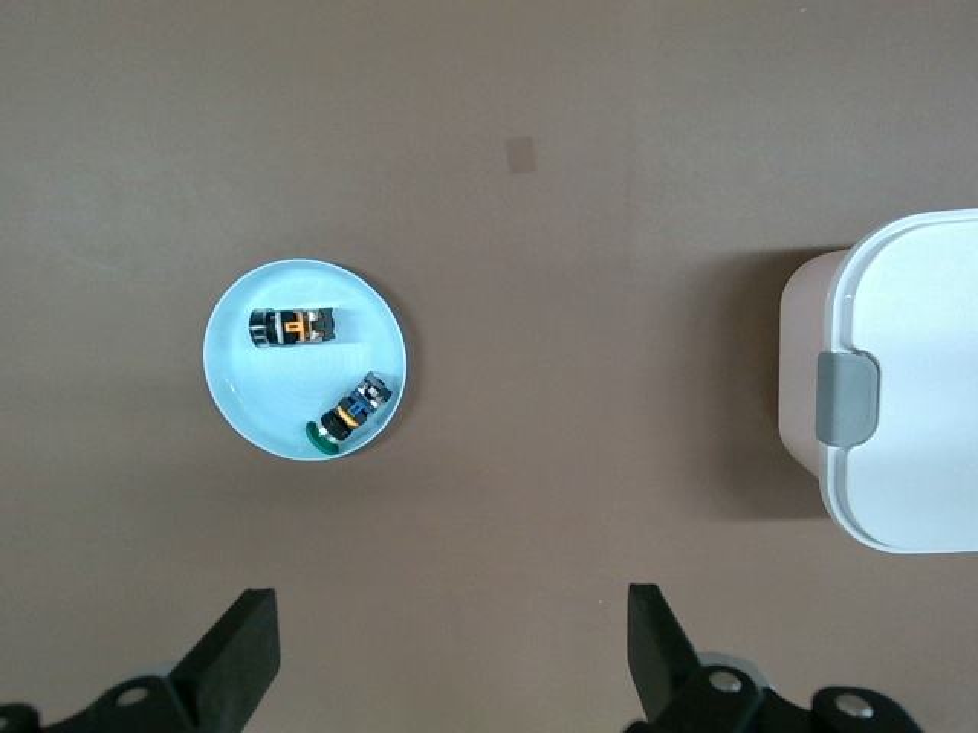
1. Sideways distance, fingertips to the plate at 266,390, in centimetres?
20.5 to the left
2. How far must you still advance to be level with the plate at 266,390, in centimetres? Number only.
39.5
